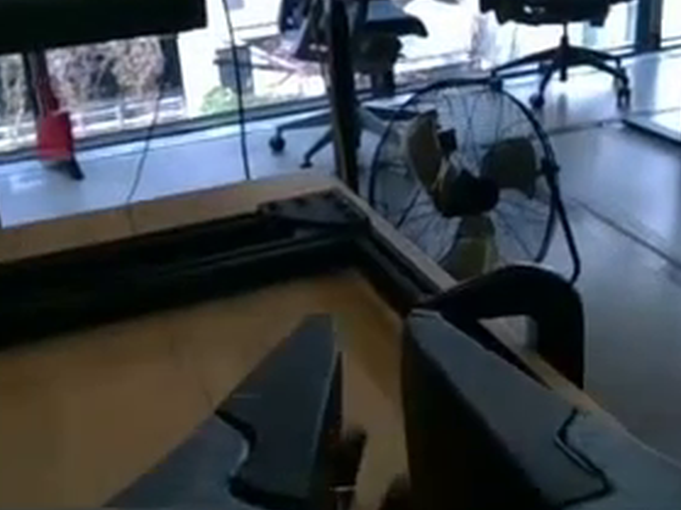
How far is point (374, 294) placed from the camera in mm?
464

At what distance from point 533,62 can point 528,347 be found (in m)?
3.341

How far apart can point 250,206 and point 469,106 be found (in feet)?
5.349

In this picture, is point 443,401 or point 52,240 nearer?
point 443,401

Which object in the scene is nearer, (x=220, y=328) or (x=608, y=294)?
(x=220, y=328)

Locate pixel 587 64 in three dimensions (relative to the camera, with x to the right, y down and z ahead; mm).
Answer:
(1096, -853, 3560)

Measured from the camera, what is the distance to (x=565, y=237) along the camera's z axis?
2241mm

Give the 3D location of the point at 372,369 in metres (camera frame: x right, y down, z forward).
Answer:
(0.015, 0.056, 0.397)

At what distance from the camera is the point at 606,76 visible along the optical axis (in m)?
3.774

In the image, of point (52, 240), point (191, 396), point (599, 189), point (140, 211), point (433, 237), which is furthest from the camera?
point (599, 189)

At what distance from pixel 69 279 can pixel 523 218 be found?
1.733 meters

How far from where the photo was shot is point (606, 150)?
309.9 centimetres

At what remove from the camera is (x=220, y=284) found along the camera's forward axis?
1.555 feet

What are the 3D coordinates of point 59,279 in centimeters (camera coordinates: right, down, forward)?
(-16.8, 1.4, 47.0)

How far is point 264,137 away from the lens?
3313 mm

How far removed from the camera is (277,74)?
3.402m

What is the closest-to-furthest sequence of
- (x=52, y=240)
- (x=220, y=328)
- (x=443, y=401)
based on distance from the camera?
1. (x=443, y=401)
2. (x=220, y=328)
3. (x=52, y=240)

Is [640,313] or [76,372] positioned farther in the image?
[640,313]

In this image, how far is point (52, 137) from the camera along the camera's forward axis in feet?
10.551

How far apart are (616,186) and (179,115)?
1843 millimetres

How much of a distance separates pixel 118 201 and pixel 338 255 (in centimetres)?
246.4

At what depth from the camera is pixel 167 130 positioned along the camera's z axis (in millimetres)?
3470

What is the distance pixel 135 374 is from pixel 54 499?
0.089 m
